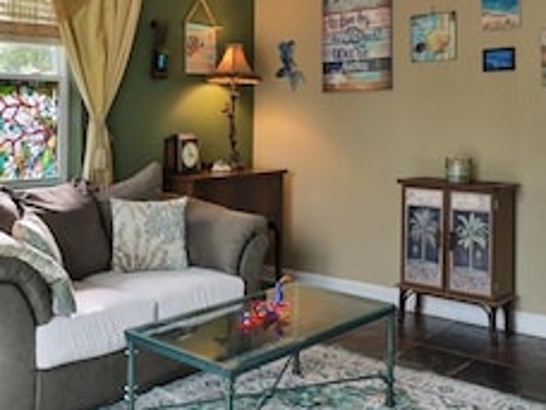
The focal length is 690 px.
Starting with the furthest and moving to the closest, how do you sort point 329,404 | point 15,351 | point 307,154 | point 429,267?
1. point 307,154
2. point 429,267
3. point 329,404
4. point 15,351

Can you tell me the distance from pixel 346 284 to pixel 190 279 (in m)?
1.84

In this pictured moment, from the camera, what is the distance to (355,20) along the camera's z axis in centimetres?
468

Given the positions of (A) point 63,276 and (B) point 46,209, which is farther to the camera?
(B) point 46,209

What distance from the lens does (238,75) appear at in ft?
15.5

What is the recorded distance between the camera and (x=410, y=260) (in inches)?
169

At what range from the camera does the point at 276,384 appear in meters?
3.04

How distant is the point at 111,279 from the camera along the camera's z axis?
3.29 m

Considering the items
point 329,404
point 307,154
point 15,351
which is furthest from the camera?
point 307,154

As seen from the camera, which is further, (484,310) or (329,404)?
(484,310)

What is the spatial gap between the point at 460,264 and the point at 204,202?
150cm

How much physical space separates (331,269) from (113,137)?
5.94 feet

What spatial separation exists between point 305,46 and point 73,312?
116 inches

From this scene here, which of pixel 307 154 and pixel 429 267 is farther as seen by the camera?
pixel 307 154

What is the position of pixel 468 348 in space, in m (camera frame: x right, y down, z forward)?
(1.01, 0.74, 3.90)

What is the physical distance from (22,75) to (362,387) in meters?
2.48

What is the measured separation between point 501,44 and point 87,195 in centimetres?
256

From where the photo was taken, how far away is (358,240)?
4.86 m

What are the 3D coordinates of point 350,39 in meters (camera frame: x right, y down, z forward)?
(0.52, -1.15, 4.72)

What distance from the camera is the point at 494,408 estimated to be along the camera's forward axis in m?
3.08

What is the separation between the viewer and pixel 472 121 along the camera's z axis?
4317mm

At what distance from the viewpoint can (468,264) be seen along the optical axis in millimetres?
4097

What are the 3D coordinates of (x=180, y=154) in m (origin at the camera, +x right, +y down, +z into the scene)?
(-0.64, -0.35, 4.59)
